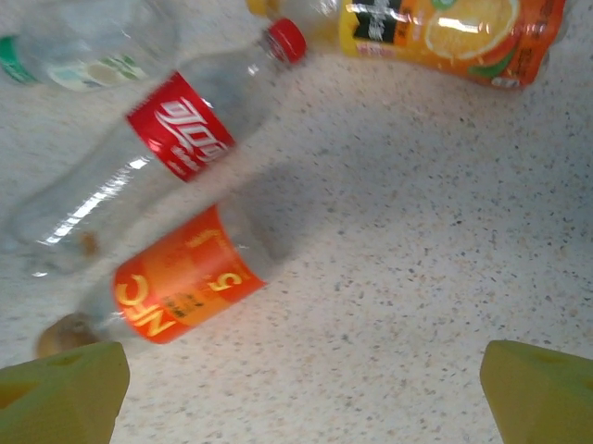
> Work out how the tool tip must move in its own frame to touch the yellow label at column 491, row 42. (Unit: mm) Just the number. Positive means left and up and forward.
[-107, +76, +160]
> How do I reposition the tool tip sideways and up or down so it's aimed at the bottle at column 213, row 104 in mm? Just the number. Use signs: + is left and up.
[+55, +40]
> How far forward is the bottle at column 213, row 104, measured from the fingertips along where the gripper points in mm? Just the number.
169
